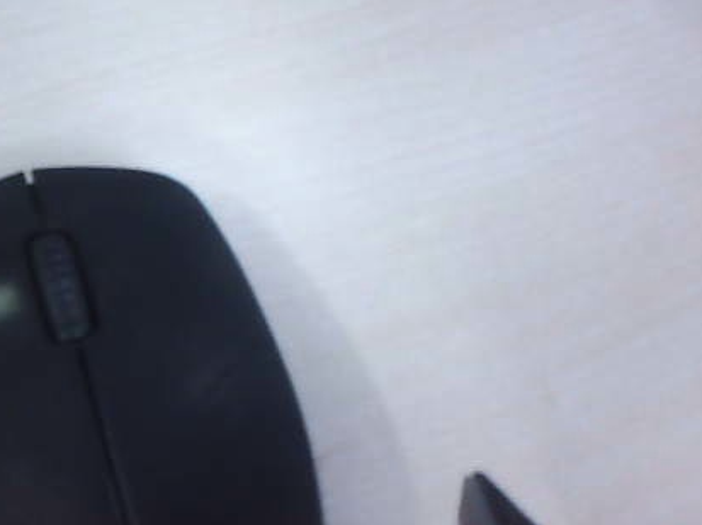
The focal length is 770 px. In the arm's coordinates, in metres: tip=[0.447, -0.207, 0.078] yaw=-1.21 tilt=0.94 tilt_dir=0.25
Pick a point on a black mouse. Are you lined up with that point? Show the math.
Black mouse: pixel (90, 386)
Going straight down, the gripper lands at: (156, 488)
Error right in the image ≈ -0.010 m
Error up in the image ≈ 0.013 m
Image right, in the arm's axes = (cos(yaw), sin(yaw)) = (cos(-1.21), sin(-1.21)) = (0.353, -0.936)
Image up, in the arm's axes = (-sin(yaw), cos(yaw)) = (0.936, 0.353)
Move = error right * image right + error up * image up = -0.010 * (0.353, -0.936) + 0.013 * (0.936, 0.353) = (0.009, 0.014) m
New position = tip + move = (0.447, -0.207) + (0.009, 0.014) = (0.456, -0.193) m
Length of the move = sqrt(0.009^2 + 0.014^2) = 0.017 m
Lined up (within 0.02 m)? 0.017 < 0.02, so yes
